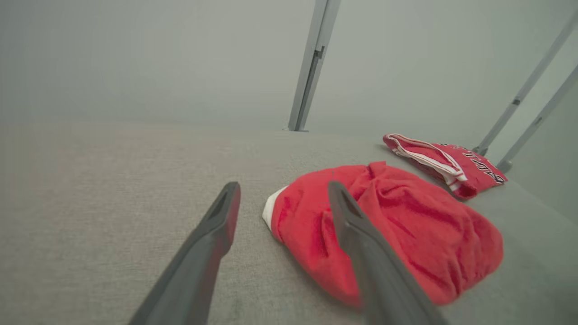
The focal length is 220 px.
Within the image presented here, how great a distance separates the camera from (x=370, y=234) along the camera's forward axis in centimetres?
7.5

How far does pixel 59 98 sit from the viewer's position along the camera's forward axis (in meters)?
0.538

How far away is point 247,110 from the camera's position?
27.77 inches

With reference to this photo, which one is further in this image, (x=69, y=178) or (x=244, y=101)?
(x=244, y=101)

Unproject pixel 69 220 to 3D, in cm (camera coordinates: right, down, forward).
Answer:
(-19.3, 5.4, 18.9)

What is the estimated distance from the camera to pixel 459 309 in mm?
201

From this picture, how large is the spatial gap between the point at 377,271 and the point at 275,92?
67.8cm

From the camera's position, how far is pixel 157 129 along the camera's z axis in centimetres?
36.0

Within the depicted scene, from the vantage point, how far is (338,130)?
0.867 meters

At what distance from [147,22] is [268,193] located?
0.530 metres

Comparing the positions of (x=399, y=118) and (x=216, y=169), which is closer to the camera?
(x=216, y=169)

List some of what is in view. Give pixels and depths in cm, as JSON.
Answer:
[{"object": "jersey", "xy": [444, 164], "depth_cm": 38.3}, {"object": "garment", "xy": [388, 225], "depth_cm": 17.9}]

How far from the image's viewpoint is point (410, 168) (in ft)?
1.318

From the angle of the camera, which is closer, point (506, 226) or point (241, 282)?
point (241, 282)

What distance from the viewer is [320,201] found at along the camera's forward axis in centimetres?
21.9

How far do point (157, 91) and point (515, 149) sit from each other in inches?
57.19

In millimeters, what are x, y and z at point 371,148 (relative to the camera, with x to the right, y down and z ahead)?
(168, -20, 456)

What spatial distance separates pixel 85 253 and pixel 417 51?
3.070ft
